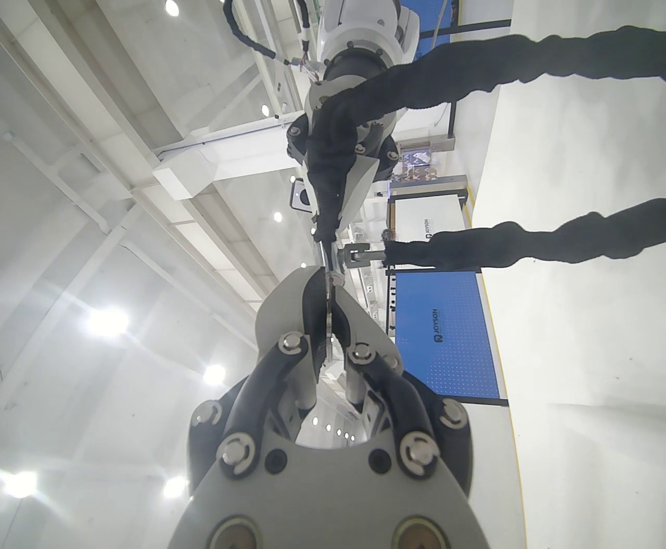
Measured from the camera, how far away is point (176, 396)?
4.117 metres

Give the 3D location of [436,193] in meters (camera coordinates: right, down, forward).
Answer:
(1.529, -1.322, 3.486)

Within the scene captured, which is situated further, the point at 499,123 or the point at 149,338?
the point at 149,338

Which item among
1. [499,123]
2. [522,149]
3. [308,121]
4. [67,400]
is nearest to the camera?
[308,121]

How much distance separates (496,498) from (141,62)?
20.805 feet

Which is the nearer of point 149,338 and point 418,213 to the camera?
point 418,213

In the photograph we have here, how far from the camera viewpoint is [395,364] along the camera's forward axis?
3.43 inches

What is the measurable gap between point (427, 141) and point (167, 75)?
417.6 cm

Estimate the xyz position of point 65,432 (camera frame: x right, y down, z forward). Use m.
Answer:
(-3.395, 1.879, 2.873)

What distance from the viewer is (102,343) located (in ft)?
11.127

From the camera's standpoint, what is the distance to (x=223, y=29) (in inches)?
148.70

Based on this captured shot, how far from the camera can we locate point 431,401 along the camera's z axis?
77 mm

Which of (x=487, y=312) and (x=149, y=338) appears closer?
(x=487, y=312)

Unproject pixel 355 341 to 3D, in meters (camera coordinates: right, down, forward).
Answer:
(0.010, 0.021, 0.095)

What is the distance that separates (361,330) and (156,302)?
16.350 ft

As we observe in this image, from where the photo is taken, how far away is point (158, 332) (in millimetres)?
4063

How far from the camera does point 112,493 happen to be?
3096 millimetres

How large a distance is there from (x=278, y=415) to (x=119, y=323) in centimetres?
477.0

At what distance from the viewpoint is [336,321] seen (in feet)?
0.368

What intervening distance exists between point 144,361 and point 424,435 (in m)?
4.914

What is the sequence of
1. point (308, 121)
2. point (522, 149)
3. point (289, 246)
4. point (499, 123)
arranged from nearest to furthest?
point (308, 121)
point (522, 149)
point (499, 123)
point (289, 246)

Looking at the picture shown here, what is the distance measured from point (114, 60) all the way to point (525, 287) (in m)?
5.108

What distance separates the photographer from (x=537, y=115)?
0.333m
